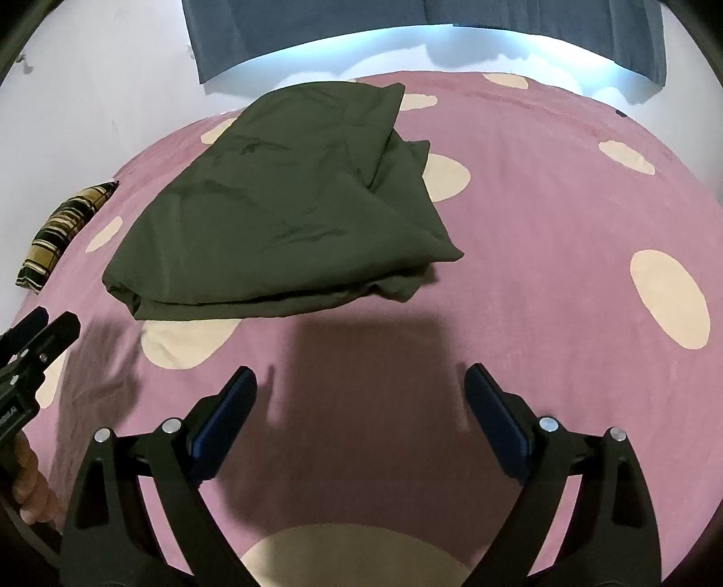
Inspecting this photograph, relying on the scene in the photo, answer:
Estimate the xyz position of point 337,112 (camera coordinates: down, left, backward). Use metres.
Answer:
(-0.147, 0.020, -0.195)

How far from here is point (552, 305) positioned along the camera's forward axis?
0.421 ft

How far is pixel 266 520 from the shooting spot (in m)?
0.09

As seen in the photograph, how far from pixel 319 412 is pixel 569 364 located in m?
0.12

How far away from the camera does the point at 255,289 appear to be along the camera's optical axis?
13.9 centimetres

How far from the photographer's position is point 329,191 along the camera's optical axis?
14.5cm

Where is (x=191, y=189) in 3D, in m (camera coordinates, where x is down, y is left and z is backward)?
(-0.078, 0.128, -0.173)

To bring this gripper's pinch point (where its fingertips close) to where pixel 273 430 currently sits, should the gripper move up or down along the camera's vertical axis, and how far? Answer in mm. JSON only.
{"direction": "down", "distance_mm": 27}

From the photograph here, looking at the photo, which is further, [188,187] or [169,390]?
[188,187]

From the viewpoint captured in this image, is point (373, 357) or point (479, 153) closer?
point (373, 357)

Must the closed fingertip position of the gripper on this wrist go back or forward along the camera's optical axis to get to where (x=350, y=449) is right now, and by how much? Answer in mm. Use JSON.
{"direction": "back", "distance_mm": 25}

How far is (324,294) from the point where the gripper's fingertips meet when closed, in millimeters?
45

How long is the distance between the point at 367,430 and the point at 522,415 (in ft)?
0.21

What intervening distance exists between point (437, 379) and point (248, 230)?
0.406 ft

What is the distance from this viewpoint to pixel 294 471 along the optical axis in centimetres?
10.1

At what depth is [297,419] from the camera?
117 millimetres

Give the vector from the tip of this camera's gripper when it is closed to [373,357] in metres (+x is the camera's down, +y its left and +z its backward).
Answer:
(-0.006, -0.004, -0.001)

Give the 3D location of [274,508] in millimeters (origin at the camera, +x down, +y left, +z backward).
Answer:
(93, 38, -90)

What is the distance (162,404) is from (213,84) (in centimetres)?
99.8

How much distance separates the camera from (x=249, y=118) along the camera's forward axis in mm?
240

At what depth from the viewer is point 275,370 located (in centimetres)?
13.4

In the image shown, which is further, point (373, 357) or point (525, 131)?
point (525, 131)

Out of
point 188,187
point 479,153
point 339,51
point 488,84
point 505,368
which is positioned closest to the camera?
point 505,368

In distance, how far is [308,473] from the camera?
0.328 ft

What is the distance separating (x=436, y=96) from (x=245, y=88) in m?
0.67

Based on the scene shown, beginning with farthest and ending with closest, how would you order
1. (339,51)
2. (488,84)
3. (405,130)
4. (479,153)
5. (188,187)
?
(339,51), (488,84), (405,130), (479,153), (188,187)

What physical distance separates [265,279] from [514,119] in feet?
1.26
